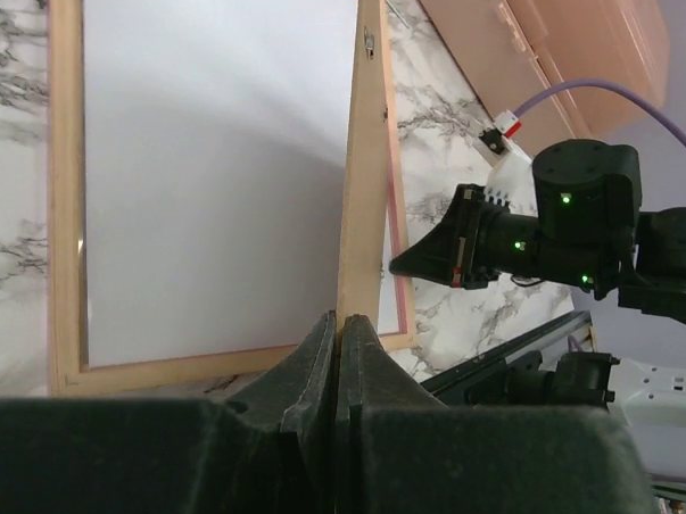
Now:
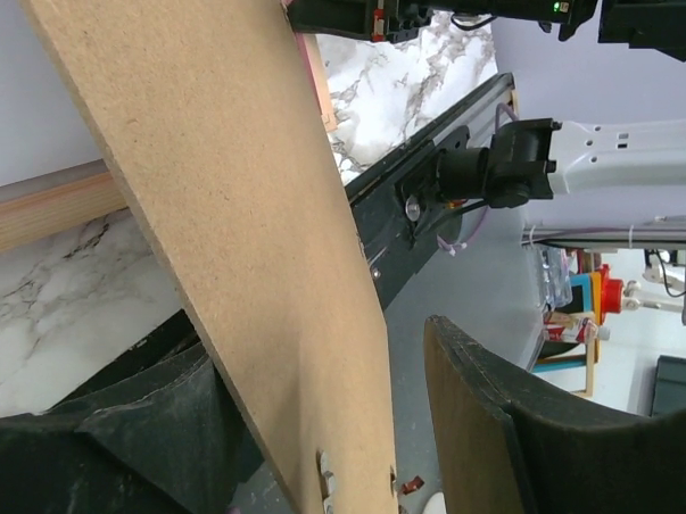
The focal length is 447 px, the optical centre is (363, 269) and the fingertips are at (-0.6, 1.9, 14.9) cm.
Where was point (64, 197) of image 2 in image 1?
[210, 360]
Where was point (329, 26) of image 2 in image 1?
[422, 273]
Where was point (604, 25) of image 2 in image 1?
[621, 295]
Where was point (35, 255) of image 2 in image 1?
[188, 387]
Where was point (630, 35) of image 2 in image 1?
[639, 305]
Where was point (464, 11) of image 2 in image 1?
[520, 274]
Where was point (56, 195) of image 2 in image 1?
[206, 358]
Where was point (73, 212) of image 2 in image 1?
[214, 368]
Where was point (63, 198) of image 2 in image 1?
[209, 360]
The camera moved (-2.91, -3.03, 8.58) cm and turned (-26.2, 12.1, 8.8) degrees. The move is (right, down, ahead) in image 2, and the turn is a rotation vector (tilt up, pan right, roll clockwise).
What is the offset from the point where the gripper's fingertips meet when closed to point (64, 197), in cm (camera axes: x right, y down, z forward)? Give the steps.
In image 1: (210, 360)
Lens distortion: too large to triangulate
Depth ~ 22.6 cm
Right of the camera ~ -15.4 cm
Down from the camera ~ -3.7 cm
Offset = (right, down, depth) - fingertips = (-15.4, -3.7, 22.6) - (-0.6, 1.9, 14.9) = (-14.8, -5.6, 7.7) cm
Is that point where the fingertips would close? no
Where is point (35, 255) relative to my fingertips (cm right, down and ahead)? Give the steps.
In image 1: (188, 387)
Lens distortion: too large to triangulate
Depth ~ 23.2 cm
Right of the camera ~ -17.3 cm
Down from the camera ~ -0.7 cm
Offset = (right, down, depth) - fingertips = (-17.3, -0.7, 23.2) - (-0.6, 1.9, 14.9) = (-16.7, -2.6, 8.3) cm
Is that point where the fingertips would close? no
